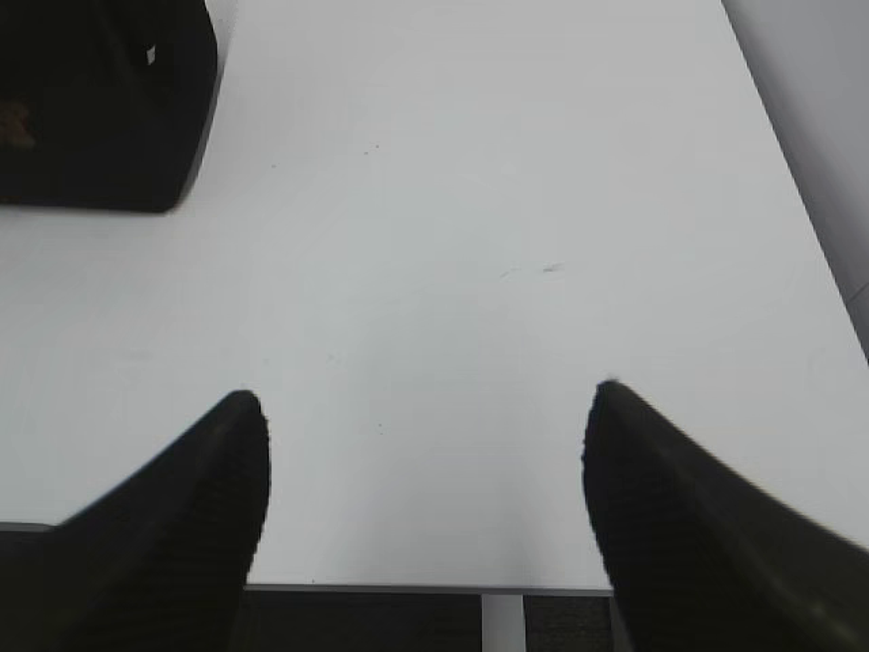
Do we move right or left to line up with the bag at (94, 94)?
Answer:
left
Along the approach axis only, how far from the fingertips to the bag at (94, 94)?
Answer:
26.6 centimetres
